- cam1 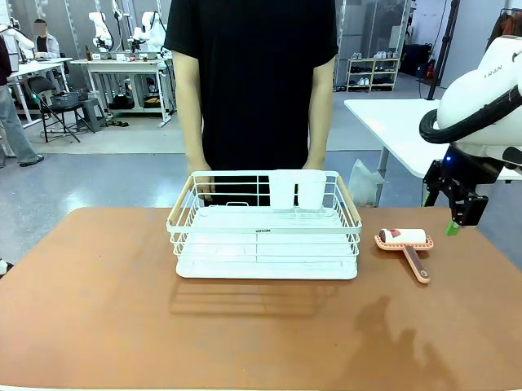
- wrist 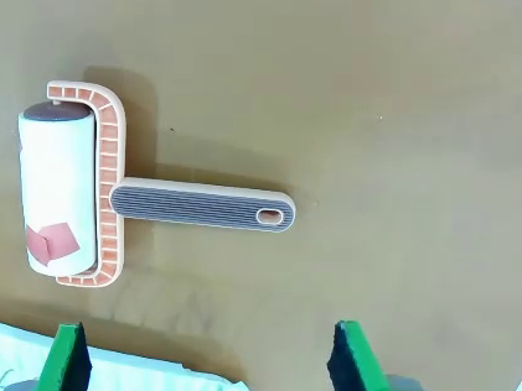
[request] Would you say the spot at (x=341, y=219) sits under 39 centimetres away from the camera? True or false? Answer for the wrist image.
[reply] True.
